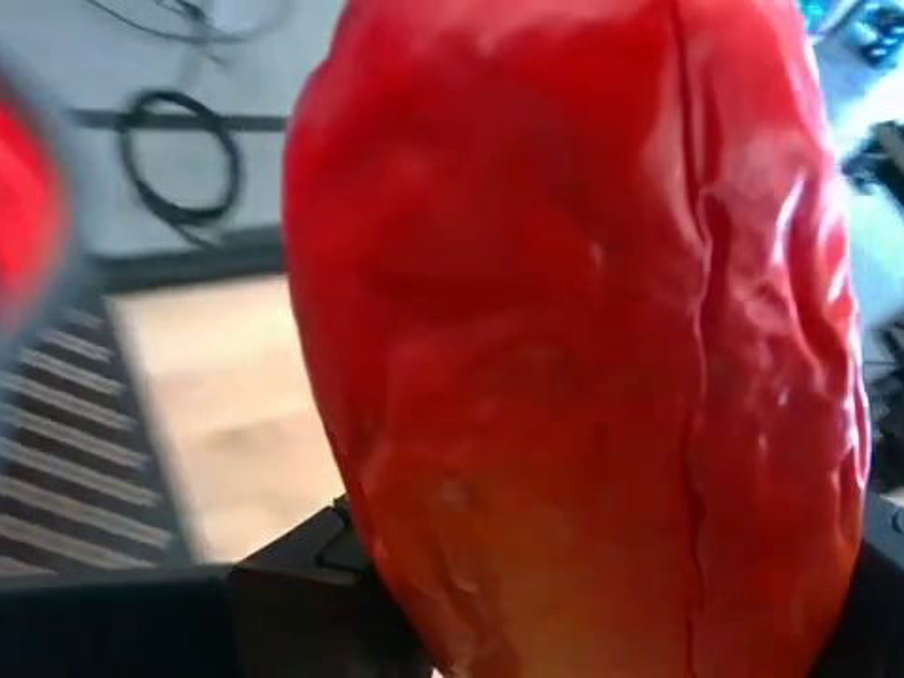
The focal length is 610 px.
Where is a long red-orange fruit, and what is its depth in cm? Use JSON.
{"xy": [567, 228], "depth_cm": 5.8}
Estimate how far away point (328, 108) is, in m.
0.061
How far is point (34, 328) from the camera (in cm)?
15.7
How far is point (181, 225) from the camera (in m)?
1.429
